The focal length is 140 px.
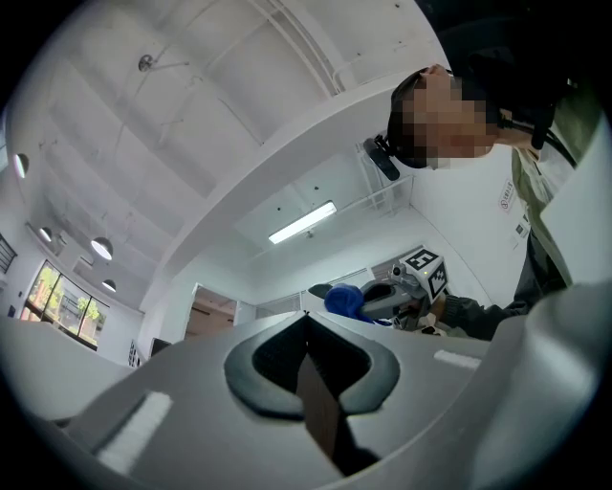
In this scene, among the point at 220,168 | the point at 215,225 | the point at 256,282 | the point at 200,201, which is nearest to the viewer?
the point at 215,225

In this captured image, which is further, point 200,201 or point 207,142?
point 200,201

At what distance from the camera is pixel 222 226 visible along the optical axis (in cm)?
108.9

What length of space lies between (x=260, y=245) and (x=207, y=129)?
270.6 cm

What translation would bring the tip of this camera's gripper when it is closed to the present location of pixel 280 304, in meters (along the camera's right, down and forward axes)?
(-0.539, 1.230, 2.710)

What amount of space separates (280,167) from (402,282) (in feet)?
2.79

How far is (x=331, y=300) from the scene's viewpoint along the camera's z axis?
0.758ft

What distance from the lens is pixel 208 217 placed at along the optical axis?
3.322ft

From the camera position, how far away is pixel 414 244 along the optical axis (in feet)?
6.58

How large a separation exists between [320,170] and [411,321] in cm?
250.1

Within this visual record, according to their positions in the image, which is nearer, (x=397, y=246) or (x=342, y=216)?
(x=397, y=246)

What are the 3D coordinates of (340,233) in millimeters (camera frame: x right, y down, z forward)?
(719, -204, 2949)

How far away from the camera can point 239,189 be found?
0.88m

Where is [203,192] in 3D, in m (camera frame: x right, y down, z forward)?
(-1.912, -0.928, 2.266)

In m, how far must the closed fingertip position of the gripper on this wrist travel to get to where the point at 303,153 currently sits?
0.87

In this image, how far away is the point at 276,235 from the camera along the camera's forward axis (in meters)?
2.33

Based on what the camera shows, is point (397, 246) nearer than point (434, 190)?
No

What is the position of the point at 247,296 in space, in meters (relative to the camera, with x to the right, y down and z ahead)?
(-1.335, 1.208, 3.014)

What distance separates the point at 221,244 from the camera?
302.3 cm

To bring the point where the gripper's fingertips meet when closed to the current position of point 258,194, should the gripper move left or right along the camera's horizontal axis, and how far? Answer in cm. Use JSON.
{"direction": "left", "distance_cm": 33.3}

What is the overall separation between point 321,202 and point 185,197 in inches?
105.96

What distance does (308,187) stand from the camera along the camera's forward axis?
252.2cm

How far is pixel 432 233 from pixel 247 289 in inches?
150.38

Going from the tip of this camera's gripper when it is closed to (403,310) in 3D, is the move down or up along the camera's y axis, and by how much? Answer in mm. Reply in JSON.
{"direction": "down", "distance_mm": 69}

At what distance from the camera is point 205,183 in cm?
214.8

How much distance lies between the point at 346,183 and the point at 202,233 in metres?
2.39

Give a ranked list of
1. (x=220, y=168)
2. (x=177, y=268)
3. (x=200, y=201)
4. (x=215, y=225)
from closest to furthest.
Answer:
(x=215, y=225) → (x=177, y=268) → (x=220, y=168) → (x=200, y=201)
